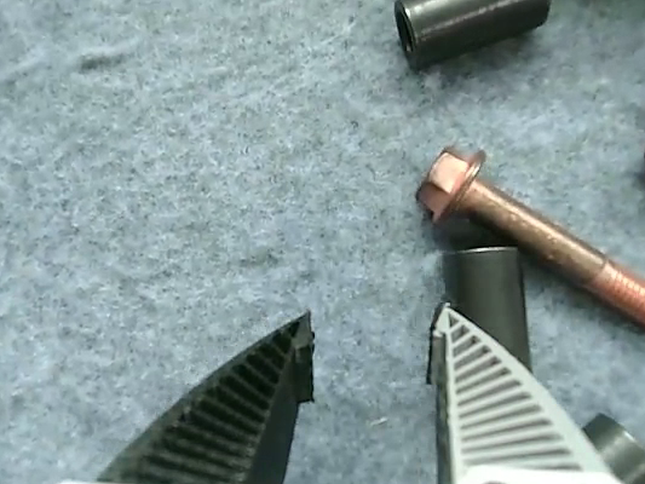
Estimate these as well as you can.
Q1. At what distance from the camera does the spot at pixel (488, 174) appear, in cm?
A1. 13.8 centimeters

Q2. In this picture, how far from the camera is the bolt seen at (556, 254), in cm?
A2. 12.4 centimeters

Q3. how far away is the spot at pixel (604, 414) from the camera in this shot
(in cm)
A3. 12.7 centimeters

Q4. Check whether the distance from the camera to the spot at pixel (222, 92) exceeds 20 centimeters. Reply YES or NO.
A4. NO

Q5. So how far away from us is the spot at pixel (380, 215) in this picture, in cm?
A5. 14.0 centimeters

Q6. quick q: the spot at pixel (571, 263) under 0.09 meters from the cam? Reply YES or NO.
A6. NO

